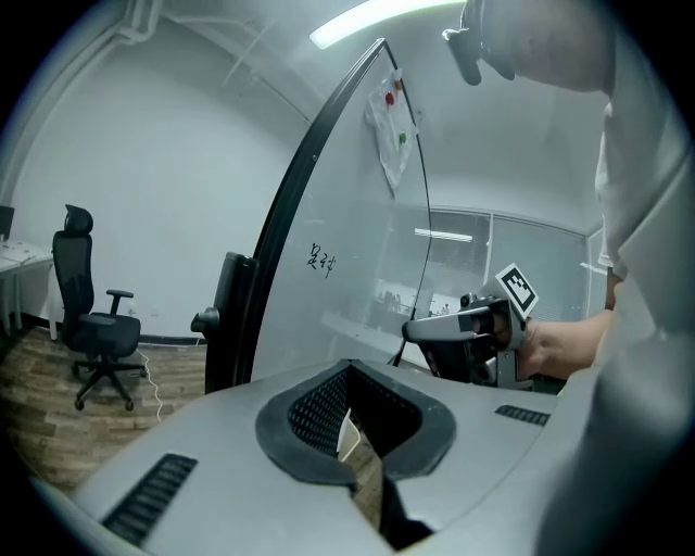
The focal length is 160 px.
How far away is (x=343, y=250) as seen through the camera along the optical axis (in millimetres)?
228

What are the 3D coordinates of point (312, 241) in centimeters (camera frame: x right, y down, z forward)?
(-3.8, -4.1, 17.3)

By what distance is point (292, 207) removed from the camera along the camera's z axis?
0.458 feet

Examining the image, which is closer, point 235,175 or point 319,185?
point 319,185

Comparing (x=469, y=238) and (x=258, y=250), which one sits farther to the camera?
(x=469, y=238)

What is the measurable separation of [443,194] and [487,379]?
90.93 inches

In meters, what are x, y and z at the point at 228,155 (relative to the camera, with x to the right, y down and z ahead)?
(-1.295, -1.355, 1.301)

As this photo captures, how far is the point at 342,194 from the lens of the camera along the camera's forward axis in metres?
0.197

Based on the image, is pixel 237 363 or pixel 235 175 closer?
pixel 237 363

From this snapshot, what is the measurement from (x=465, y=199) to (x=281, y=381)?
2.393 meters

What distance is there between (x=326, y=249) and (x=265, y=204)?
2075 millimetres

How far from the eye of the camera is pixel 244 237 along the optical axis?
168.9 centimetres

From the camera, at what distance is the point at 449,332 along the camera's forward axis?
0.165 m

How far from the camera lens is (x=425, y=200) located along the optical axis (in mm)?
703

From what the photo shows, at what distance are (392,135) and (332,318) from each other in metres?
0.387

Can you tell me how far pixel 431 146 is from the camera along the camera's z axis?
1927mm

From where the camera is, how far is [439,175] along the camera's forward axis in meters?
1.849

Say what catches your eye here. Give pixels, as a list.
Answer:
- office chair (98, 326)
